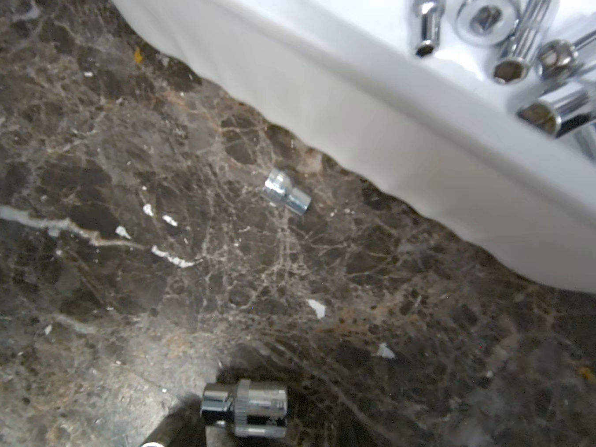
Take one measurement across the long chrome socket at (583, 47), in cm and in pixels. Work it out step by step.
True size ≈ 1.3 cm
Edge pixels: (571, 27), (592, 60)
Size in the image = √((592 − 571)² + (60 − 27)²) = 39 px
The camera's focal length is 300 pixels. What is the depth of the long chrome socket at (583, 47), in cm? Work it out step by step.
Distance from the camera = focal length × true size ÷ size in the image = 300 × 1.3 ÷ 39 = 10.0 cm
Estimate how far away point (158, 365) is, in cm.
11.3
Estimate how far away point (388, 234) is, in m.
0.111
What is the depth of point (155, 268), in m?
0.115
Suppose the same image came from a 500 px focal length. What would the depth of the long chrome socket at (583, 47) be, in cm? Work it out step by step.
Distance from the camera = focal length × true size ÷ size in the image = 500 × 1.3 ÷ 39 = 16.7 cm
